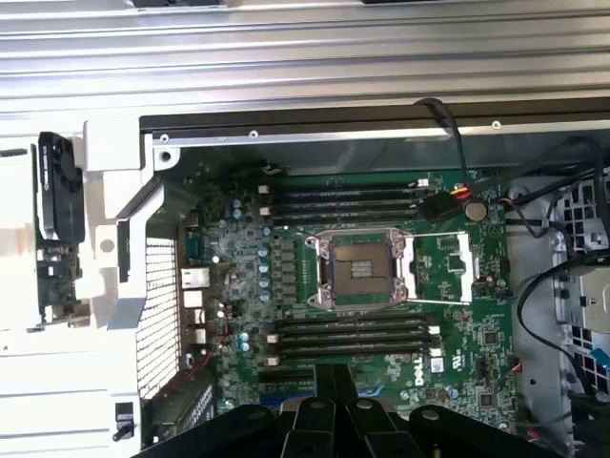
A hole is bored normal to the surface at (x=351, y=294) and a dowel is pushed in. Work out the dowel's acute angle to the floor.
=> approximately 88 deg
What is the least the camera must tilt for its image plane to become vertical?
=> approximately 87 deg
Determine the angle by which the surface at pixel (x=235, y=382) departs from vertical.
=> approximately 89 deg
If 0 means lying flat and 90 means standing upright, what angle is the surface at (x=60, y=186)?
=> approximately 85 deg
